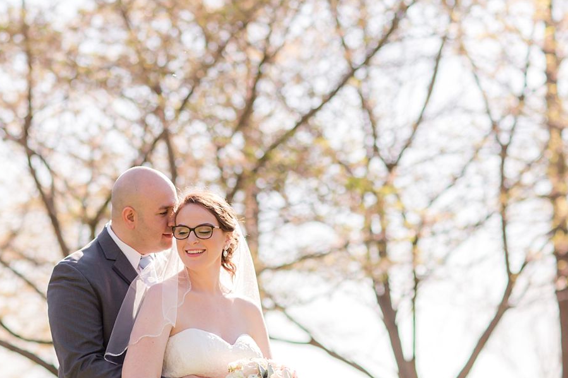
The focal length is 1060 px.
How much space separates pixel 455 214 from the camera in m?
11.8

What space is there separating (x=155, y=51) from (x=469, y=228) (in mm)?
4048

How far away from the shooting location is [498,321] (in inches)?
483

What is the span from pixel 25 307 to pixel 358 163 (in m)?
8.37

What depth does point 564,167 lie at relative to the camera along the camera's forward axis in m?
12.5

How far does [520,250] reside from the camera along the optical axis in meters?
12.6

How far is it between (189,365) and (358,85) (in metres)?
7.76

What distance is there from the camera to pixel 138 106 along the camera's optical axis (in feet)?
38.7

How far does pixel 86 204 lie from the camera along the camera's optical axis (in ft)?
42.8

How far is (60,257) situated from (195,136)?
11.6ft

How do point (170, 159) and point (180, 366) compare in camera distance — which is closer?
point (180, 366)

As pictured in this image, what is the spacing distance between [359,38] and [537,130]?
7.89ft

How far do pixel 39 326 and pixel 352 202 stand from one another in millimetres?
8112

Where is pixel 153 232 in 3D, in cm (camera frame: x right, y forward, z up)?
(-62, 500, -21)

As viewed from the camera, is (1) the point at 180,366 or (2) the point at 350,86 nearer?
(1) the point at 180,366

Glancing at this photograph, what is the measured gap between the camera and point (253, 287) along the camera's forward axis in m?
5.03

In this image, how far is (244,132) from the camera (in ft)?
38.5

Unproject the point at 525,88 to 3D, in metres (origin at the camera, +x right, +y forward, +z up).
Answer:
(2.83, 12.65, 1.19)

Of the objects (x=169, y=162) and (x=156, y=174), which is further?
(x=169, y=162)

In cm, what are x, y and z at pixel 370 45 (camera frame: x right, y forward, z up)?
(97, 1195, 161)

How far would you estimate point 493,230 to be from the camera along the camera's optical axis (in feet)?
40.9
